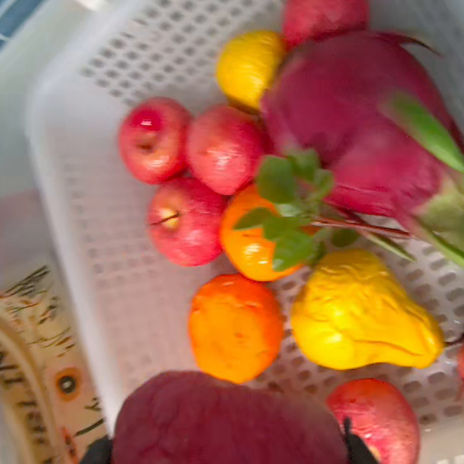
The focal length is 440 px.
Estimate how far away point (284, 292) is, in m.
0.320
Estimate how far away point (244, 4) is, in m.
0.303
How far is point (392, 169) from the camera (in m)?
0.219
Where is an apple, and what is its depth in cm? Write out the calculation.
Pixel: (152, 136)
Edge pixels: (148, 183), (157, 97)
Apparent span = √((157 - 148)² + (183 - 97)²) = 86 px
Real span ≈ 6.1 cm
Depth = focal length × real span / apparent span = 440 × 6.1 / 86 = 31.2 cm
